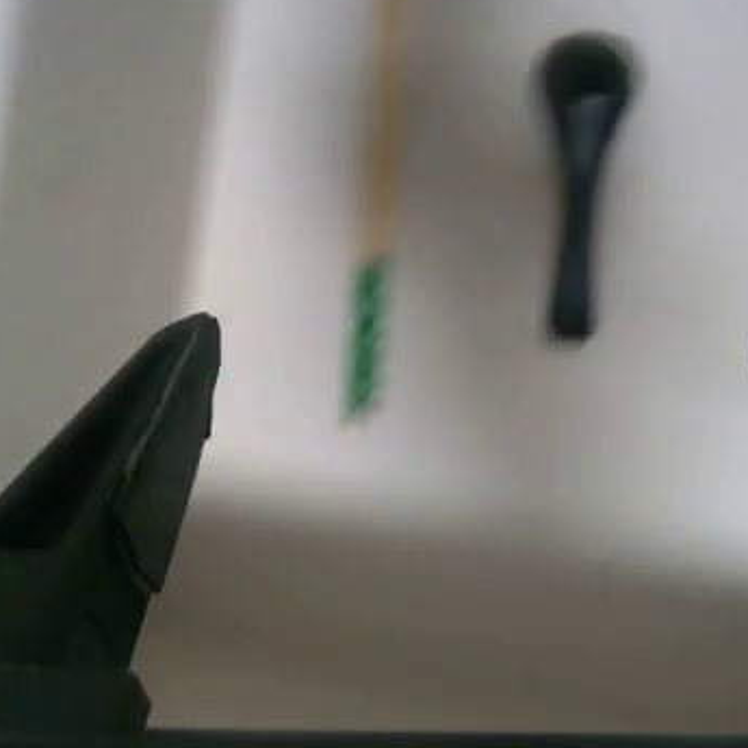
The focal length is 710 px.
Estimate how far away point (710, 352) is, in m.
0.318
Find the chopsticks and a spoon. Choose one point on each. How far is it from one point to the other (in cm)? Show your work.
Chopsticks: at (376, 185), depth ~ 33.8 cm
Spoon: at (579, 185), depth ~ 31.9 cm
Gap in the image plane ~ 9.3 cm
Depth gap = 33.8 - 31.9 = 1.9 cm
Straight-line distance = sqrt(gap in the image plane**2 + depth gap**2) = sqrt(9.3**2 + 1.9**2) = 9.5 cm
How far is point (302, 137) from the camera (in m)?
0.338
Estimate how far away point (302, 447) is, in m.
0.335
